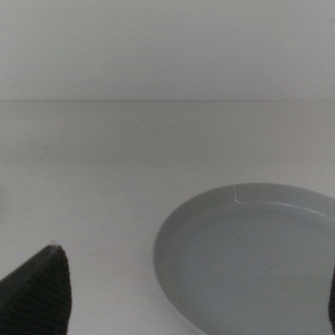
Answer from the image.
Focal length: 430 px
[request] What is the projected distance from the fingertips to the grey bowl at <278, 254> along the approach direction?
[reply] 21 centimeters
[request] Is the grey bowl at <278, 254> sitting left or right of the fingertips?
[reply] right
